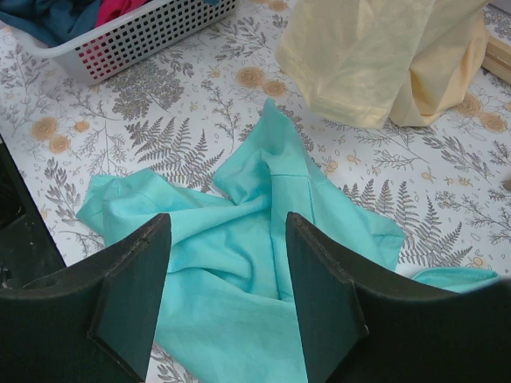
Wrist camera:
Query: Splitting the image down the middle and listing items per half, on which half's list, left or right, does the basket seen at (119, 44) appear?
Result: left
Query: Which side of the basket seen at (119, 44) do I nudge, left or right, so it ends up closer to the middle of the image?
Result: left
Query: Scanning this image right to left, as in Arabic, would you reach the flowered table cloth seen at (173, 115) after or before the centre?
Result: after
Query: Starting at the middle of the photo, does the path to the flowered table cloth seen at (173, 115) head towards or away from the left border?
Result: towards
